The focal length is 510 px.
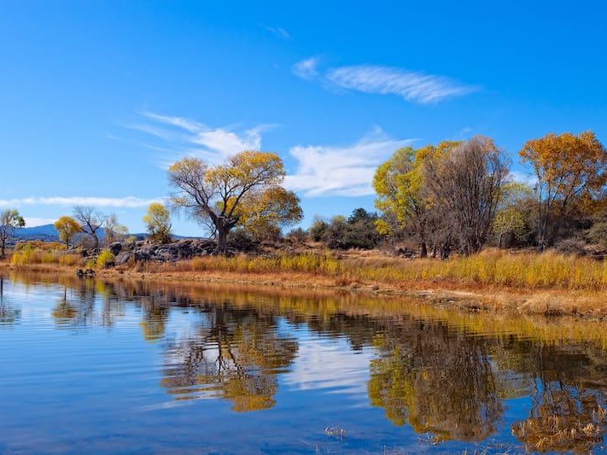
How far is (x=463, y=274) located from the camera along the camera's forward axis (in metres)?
28.9

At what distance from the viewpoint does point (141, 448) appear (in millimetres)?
6307

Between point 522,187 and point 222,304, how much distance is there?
2106 inches

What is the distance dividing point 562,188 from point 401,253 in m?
17.7

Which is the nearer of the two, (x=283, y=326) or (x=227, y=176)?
(x=283, y=326)

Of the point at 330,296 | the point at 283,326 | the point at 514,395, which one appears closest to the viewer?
the point at 514,395

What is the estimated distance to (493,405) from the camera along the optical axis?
8.16 meters

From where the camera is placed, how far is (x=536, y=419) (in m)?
7.38

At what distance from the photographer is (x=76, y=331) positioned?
1583 cm

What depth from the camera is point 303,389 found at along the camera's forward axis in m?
9.21

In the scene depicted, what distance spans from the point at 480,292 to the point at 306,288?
1221cm

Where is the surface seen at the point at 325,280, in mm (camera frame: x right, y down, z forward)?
(1529, 3663, 35584)

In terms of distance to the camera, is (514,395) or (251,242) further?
(251,242)

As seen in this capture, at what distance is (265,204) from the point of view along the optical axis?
56108 millimetres

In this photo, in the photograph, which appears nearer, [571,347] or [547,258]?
[571,347]

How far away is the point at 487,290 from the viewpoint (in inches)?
1023

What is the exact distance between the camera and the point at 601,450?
20.4 feet

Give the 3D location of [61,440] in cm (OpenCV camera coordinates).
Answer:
(-313, 274, 659)

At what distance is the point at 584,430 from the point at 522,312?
597 inches

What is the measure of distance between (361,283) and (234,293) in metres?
8.37

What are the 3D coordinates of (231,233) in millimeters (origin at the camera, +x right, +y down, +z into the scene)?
(-9898, 827, 70756)

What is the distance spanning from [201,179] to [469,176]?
1067 inches

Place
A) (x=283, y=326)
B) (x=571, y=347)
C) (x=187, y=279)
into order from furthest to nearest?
1. (x=187, y=279)
2. (x=283, y=326)
3. (x=571, y=347)
